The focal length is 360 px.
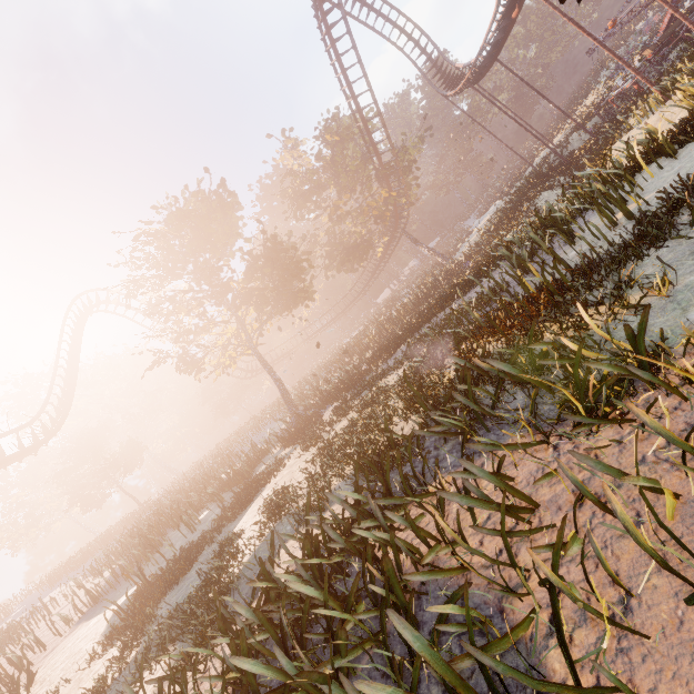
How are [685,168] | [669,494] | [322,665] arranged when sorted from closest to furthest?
1. [669,494]
2. [322,665]
3. [685,168]

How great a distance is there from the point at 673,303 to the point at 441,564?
153 inches

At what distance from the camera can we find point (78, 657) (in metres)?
11.1

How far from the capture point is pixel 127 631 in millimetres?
9279

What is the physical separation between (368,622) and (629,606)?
2.45 m

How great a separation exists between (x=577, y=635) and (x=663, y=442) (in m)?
1.56

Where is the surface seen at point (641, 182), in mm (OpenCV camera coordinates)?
(7071, -3944, 8493)

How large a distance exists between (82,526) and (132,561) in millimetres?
42861

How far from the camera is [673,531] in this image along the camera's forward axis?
7.00 feet

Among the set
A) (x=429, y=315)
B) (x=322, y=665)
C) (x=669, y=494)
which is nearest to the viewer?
(x=669, y=494)

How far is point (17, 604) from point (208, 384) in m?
29.1

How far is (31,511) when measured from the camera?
149 ft

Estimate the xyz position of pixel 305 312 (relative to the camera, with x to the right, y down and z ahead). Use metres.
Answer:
(-8.84, -7.36, 76.59)

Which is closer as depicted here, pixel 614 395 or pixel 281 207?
pixel 614 395

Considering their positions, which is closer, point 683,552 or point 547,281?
point 683,552

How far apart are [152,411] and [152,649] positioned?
167 feet

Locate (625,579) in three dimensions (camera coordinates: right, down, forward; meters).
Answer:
(1.67, 1.39, 2.11)

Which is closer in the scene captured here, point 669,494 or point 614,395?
point 669,494

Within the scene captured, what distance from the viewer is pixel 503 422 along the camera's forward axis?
467cm

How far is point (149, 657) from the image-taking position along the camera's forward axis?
7139 mm

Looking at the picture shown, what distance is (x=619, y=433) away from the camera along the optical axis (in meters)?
3.07

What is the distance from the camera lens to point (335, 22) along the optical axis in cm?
2448

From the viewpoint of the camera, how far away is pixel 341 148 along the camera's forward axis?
3383cm
